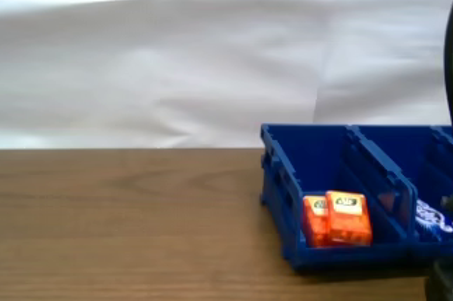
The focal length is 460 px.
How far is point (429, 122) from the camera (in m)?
0.635
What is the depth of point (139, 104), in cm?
57.2
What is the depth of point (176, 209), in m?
0.480
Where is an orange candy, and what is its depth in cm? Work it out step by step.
Pixel: (348, 207)
Endpoints: (328, 219), (368, 216)
Apparent size = sqrt((368 - 328)^2 + (219 - 216)^2) = 40 px
Actual size: about 3.5 cm
Distance from the camera = focal length * actual size / apparent size = 460 * 3.5 / 40 = 40.2 cm
